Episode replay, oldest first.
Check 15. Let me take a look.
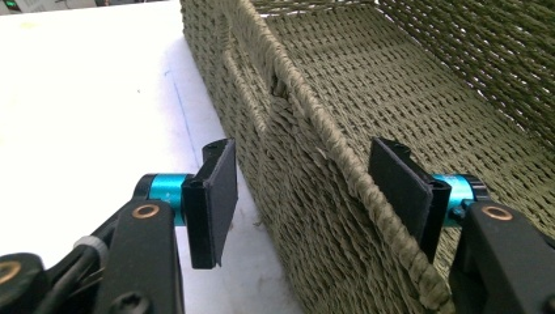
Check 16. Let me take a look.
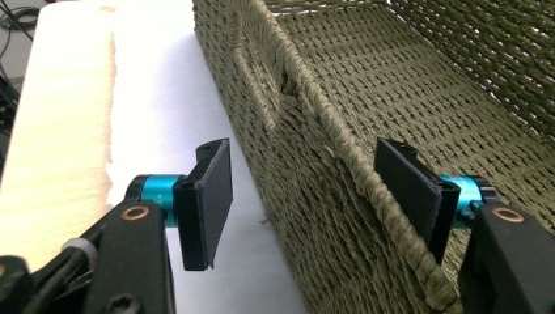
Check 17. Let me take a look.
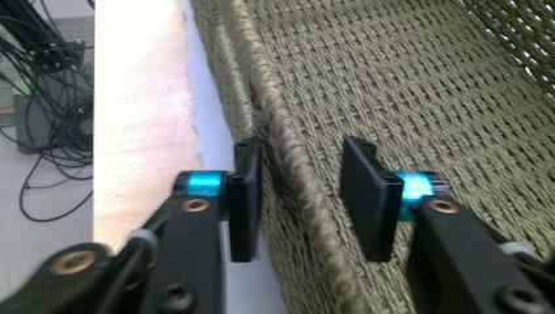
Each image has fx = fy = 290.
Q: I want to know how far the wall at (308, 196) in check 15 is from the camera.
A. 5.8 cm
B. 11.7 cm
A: B. 11.7 cm
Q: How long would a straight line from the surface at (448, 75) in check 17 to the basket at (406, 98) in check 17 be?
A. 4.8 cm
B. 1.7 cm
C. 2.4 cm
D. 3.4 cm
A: A. 4.8 cm
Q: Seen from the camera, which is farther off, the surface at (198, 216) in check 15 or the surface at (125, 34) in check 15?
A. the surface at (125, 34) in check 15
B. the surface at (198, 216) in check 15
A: A. the surface at (125, 34) in check 15
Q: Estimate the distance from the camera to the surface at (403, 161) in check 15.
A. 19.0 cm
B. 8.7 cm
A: B. 8.7 cm
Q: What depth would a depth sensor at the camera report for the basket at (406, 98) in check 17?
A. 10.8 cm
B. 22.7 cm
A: B. 22.7 cm
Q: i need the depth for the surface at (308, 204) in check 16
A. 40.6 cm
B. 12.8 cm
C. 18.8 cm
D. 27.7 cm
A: B. 12.8 cm
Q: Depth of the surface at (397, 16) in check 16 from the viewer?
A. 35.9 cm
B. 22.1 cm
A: A. 35.9 cm
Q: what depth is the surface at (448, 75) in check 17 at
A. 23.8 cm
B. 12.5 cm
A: A. 23.8 cm
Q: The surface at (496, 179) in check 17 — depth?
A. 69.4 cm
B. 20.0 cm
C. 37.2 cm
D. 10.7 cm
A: B. 20.0 cm
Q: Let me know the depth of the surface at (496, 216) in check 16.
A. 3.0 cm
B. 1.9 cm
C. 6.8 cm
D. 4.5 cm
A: C. 6.8 cm
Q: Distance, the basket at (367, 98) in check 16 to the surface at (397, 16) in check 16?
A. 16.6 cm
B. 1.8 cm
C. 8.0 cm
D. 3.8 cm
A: A. 16.6 cm
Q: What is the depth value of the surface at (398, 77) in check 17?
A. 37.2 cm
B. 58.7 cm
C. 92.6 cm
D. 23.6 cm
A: D. 23.6 cm
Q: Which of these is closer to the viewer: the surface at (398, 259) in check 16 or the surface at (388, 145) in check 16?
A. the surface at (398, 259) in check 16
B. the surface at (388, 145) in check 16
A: A. the surface at (398, 259) in check 16
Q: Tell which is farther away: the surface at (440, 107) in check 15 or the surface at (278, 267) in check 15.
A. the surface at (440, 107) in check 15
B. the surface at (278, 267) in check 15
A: A. the surface at (440, 107) in check 15
